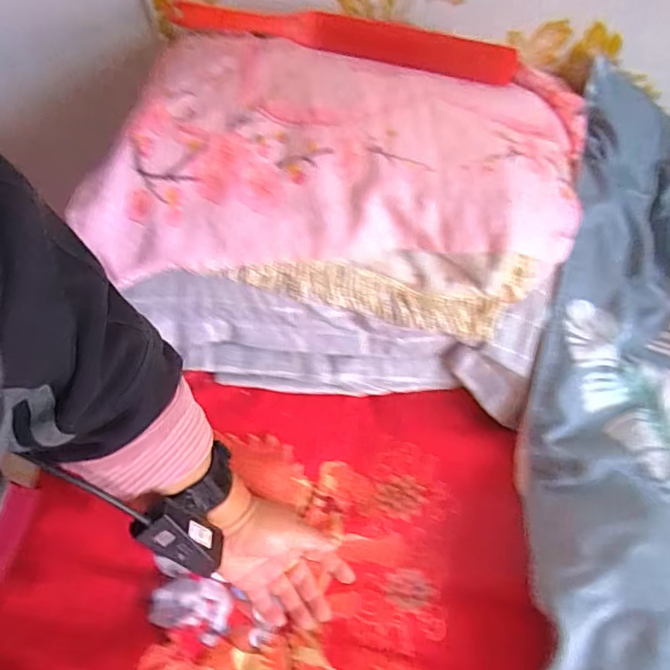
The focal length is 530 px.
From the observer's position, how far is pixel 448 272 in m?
0.495

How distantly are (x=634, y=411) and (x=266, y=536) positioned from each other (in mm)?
383

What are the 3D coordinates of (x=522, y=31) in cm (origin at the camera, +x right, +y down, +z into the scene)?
(20.6, -33.3, 58.3)

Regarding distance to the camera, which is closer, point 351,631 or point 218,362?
point 351,631

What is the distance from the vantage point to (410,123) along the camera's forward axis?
1.537 feet

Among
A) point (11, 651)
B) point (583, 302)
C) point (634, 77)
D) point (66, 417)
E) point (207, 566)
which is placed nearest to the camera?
point (66, 417)

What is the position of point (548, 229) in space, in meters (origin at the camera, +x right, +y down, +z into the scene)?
(0.196, -0.097, 0.486)

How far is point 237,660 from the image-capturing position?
1.470 ft

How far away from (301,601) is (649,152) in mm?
611

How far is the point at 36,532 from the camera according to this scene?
20.08 inches

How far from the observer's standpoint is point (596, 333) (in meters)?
0.535

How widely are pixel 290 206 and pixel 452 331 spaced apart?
0.197 meters

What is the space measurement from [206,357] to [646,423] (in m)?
0.462

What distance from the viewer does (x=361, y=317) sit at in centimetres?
54.8

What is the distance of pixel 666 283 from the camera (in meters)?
0.596

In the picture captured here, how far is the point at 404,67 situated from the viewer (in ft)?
1.680

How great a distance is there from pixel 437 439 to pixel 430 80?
0.354 metres

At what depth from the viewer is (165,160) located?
1.649 feet

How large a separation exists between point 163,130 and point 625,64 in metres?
0.503

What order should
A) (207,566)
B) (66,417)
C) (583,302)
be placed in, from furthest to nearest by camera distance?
1. (583,302)
2. (207,566)
3. (66,417)

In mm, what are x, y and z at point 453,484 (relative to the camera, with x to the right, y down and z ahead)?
(119, 151, 535)

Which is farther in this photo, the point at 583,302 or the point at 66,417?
the point at 583,302
